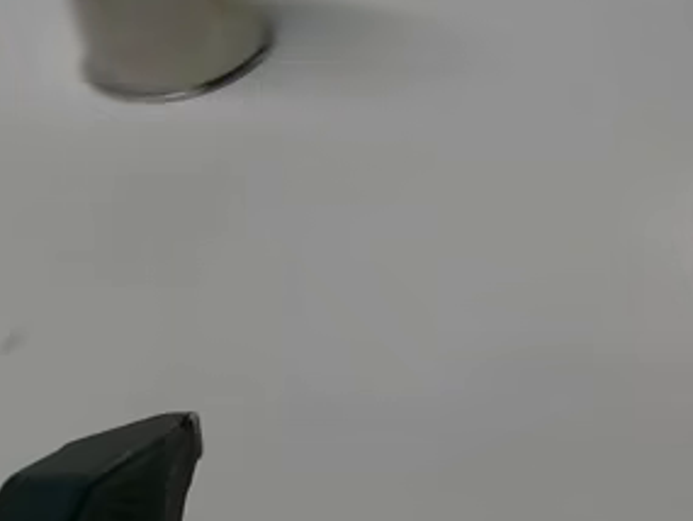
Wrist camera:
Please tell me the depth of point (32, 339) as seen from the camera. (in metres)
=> Point (32, 339) sits about 0.218 metres away.
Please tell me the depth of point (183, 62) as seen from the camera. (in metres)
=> Point (183, 62) sits about 0.282 metres away.
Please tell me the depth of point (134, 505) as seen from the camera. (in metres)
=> Point (134, 505) sits about 0.083 metres away.
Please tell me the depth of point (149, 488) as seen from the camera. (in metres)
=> Point (149, 488) sits about 0.088 metres away.
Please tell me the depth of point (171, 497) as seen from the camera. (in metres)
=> Point (171, 497) sits about 0.095 metres away.
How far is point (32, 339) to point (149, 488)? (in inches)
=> I'd say 5.5 inches.
